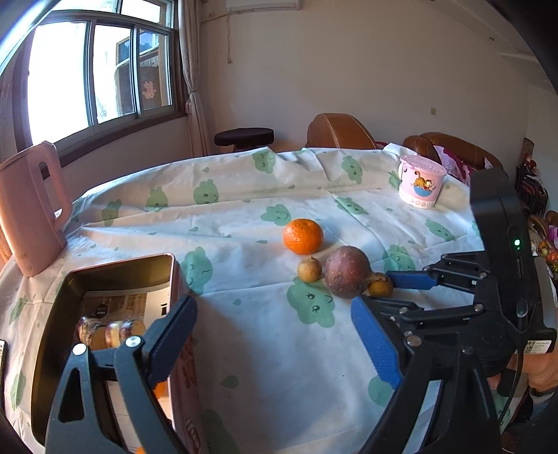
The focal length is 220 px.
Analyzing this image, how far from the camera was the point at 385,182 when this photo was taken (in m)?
0.403

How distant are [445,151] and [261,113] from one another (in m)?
2.102

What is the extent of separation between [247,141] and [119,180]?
1.706m

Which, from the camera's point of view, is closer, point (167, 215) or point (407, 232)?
point (407, 232)

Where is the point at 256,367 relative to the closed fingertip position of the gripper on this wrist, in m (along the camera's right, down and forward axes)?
(-0.012, 0.064, 0.012)

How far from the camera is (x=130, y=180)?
0.330 metres

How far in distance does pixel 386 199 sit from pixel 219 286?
13.20 inches

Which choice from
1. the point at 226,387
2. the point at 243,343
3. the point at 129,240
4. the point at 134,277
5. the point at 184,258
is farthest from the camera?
the point at 129,240

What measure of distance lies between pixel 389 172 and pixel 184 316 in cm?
47.7

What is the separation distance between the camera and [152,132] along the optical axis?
1.405 meters

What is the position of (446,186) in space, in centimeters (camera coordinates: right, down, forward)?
(38.2, -11.5, 34.2)

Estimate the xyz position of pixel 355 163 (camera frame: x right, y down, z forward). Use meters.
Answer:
(0.168, -0.155, 0.393)

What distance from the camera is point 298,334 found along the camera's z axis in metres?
0.165

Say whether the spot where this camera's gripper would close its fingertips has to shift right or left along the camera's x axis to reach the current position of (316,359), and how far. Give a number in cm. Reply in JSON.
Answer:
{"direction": "right", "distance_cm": 3.5}

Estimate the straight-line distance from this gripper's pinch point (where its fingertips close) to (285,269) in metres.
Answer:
0.098

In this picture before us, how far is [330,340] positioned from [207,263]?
0.154 m

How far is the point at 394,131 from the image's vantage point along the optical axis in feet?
6.617

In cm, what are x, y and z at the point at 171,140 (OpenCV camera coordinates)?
(-95.0, -92.4, 169.0)

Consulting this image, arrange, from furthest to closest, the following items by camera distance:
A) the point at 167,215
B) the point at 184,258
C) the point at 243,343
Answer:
1. the point at 167,215
2. the point at 184,258
3. the point at 243,343

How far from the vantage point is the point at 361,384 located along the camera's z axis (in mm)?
124

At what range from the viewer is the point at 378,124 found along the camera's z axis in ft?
6.580

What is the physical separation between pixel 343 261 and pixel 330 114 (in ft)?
4.868

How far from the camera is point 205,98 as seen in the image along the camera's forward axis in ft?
6.420

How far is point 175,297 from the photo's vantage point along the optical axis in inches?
5.86

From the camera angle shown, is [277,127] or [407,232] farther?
[277,127]

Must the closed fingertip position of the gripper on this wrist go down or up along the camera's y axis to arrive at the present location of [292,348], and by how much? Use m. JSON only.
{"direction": "down", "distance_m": 0.053}

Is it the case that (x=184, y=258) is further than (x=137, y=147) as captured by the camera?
No
